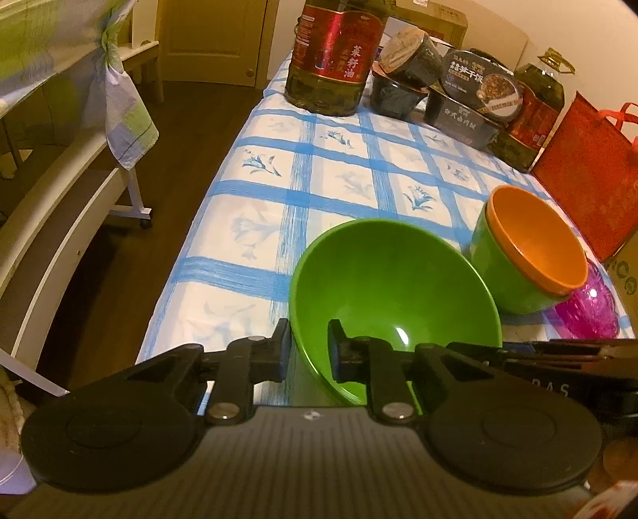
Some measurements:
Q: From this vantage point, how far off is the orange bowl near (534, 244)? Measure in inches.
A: 12.1 in
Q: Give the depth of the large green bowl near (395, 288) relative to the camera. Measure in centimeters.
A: 22.8 cm
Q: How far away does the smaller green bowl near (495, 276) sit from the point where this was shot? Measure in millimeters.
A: 256 mm
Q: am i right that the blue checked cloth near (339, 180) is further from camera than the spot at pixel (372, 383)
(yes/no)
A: Yes
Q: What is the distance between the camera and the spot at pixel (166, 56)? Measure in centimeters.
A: 151.0 cm
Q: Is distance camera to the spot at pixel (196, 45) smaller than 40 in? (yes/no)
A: No
